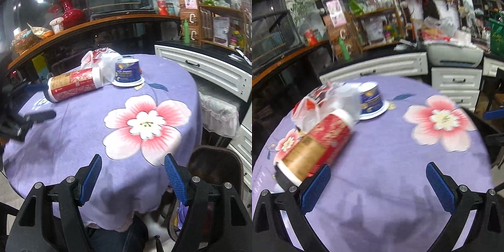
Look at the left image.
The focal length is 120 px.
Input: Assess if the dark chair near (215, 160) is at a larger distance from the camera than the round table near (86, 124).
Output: yes
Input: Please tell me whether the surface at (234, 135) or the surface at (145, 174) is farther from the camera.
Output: the surface at (234, 135)
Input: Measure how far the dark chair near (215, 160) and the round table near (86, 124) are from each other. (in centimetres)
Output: around 41.9 centimeters
